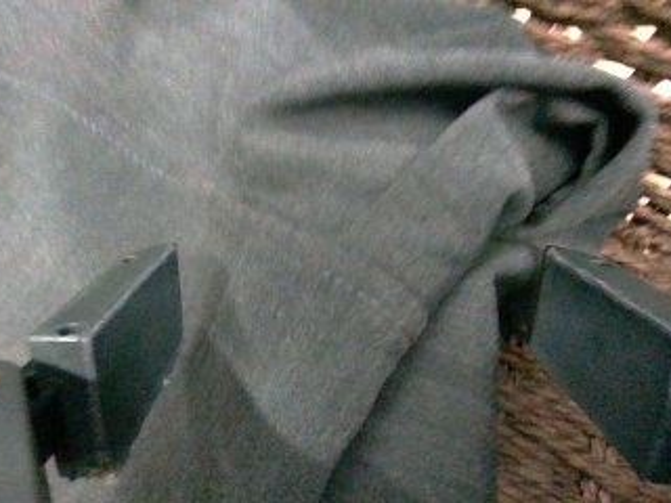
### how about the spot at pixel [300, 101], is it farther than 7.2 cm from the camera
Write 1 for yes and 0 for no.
1

